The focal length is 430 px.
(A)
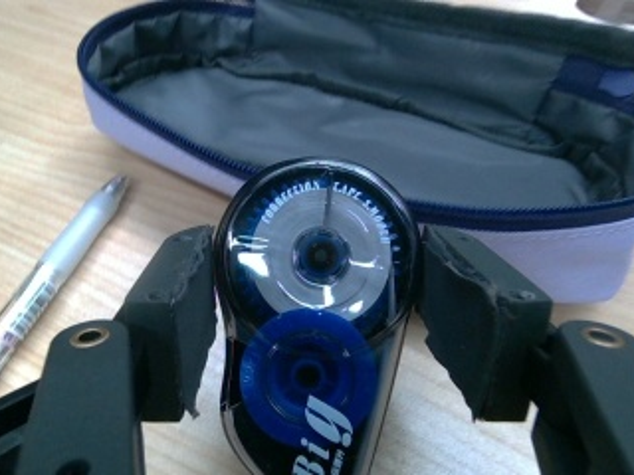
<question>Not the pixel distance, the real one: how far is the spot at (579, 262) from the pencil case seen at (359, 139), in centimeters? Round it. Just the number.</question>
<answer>10</answer>
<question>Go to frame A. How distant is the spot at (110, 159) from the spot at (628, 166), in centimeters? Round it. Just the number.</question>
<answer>21</answer>
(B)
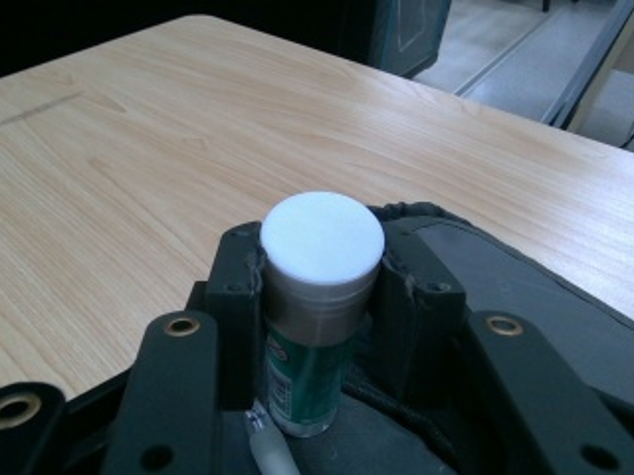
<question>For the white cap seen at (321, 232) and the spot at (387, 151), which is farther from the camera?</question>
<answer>spot at (387, 151)</answer>
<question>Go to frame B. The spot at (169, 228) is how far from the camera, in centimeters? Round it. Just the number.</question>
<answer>23</answer>
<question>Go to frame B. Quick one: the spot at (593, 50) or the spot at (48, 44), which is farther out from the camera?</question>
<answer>spot at (593, 50)</answer>
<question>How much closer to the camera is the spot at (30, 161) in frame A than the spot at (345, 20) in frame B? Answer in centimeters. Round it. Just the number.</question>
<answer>99</answer>
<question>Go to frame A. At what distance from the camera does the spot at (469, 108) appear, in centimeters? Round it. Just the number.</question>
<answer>20</answer>
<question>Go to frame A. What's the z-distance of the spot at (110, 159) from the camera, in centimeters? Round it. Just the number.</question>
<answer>20</answer>
